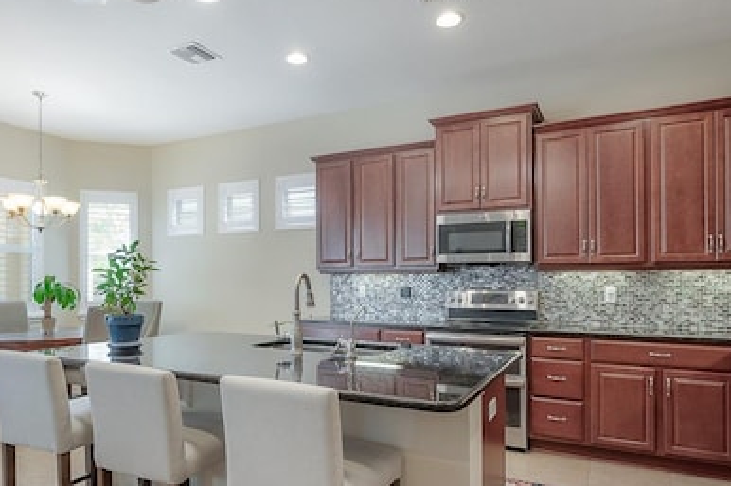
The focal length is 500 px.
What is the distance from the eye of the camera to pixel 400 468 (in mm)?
1793

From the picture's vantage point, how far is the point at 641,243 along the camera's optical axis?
12.4 ft

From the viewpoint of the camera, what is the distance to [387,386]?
66.2 inches

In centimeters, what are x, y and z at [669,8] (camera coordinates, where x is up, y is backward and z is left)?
(150, -352, -197)

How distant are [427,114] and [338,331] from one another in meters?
2.27

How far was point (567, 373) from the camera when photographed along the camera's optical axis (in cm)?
363

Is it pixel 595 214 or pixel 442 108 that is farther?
pixel 442 108

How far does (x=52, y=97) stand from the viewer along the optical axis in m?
4.88

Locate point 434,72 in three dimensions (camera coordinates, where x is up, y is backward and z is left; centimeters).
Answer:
(143, -449, -58)

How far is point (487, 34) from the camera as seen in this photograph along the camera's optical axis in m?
3.83

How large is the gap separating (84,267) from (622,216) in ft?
19.4

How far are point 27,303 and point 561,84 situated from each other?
6088 millimetres

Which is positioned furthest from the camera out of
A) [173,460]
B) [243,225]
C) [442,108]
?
[243,225]

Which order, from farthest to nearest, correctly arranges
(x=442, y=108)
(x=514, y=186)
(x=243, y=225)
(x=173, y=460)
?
1. (x=243, y=225)
2. (x=442, y=108)
3. (x=514, y=186)
4. (x=173, y=460)

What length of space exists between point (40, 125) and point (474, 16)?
16.2ft

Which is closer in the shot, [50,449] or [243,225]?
[50,449]

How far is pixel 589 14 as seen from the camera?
3569 mm

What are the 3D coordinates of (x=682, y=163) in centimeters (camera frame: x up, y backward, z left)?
(54, -372, -225)

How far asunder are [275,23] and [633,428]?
12.3ft

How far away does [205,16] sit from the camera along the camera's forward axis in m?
3.50

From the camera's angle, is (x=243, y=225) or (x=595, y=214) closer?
(x=595, y=214)

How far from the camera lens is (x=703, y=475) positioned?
3.25 m

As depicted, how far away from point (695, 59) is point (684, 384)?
248 centimetres
